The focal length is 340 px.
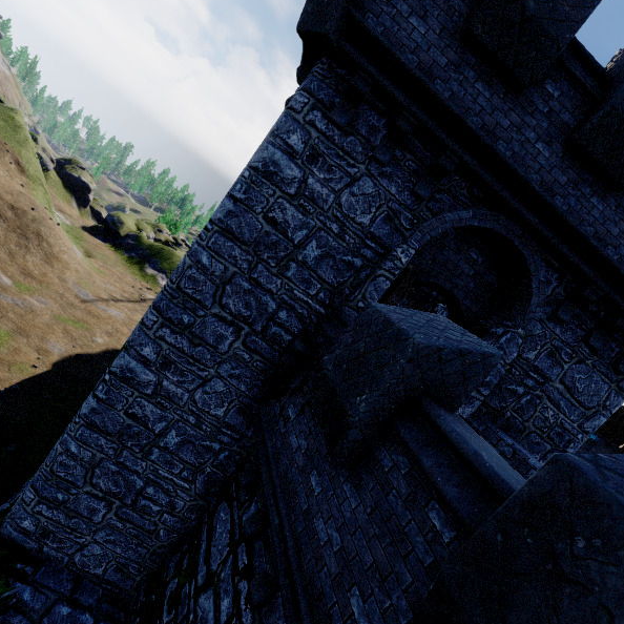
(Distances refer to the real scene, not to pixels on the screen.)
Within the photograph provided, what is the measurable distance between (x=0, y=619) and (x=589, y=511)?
10584mm

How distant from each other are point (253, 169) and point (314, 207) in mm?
1308

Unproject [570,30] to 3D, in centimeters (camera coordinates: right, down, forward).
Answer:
(389, -423, 505)

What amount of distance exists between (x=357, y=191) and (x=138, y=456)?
713 centimetres

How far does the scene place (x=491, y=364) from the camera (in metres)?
4.14

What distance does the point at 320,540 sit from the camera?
13.1 feet

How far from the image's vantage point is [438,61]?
217 inches

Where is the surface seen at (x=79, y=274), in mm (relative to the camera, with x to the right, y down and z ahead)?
(-16644, -2685, 24046)

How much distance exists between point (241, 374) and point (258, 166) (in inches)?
161

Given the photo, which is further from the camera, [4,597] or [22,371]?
[22,371]

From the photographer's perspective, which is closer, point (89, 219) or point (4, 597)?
point (4, 597)

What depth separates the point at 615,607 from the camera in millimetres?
1703

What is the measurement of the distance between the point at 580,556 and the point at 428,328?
270cm

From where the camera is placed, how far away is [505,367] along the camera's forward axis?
280 inches

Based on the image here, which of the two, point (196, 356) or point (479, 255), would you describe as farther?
point (479, 255)

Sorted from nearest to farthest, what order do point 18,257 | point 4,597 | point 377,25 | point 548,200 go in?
point 377,25 < point 548,200 < point 4,597 < point 18,257

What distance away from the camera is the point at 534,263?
6769 millimetres

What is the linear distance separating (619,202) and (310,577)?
26.1ft

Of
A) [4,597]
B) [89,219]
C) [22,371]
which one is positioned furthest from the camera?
[89,219]

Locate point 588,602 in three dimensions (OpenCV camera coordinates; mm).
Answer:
(1464, 1535, 1779)

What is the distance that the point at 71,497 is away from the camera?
7359 mm

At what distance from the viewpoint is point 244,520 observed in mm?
5866

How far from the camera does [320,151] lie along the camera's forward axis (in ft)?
20.1
